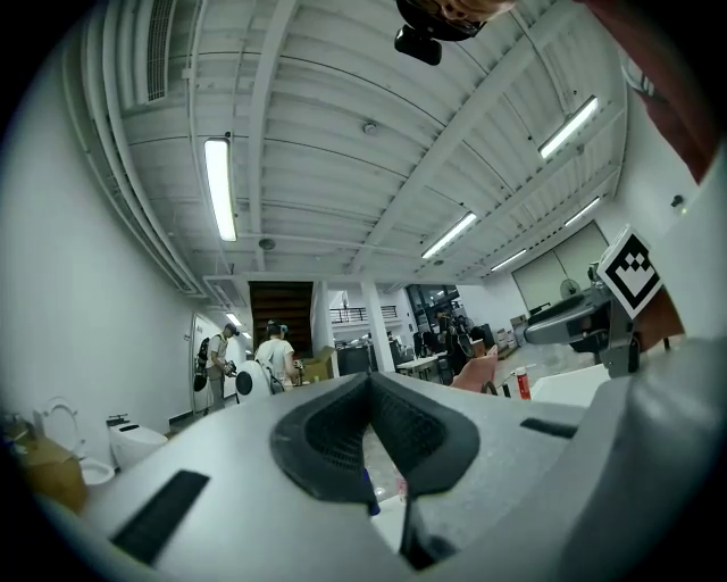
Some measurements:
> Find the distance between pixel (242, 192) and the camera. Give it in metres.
1.54 meters
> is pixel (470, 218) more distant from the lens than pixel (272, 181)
Yes
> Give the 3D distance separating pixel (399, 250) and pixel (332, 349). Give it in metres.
2.13 meters
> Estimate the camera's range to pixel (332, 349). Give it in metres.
2.77 meters
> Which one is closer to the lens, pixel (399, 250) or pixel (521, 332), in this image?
Pixel (399, 250)
